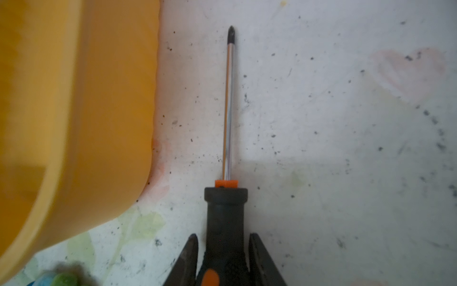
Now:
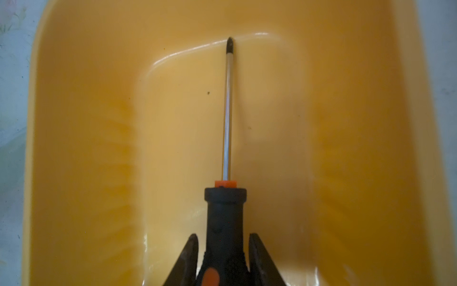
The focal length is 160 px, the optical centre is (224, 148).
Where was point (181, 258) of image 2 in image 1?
on the gripper
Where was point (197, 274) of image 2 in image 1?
on the gripper
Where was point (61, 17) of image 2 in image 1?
out of view
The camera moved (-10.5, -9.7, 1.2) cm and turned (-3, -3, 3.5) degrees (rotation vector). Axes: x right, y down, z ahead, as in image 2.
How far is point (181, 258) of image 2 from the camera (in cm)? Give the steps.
In image 1: it moves with the camera, so can't triangulate
Depth: about 7.3 cm
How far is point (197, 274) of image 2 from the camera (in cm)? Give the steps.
In image 1: it moves with the camera, so can't triangulate
Depth: about 8.0 cm
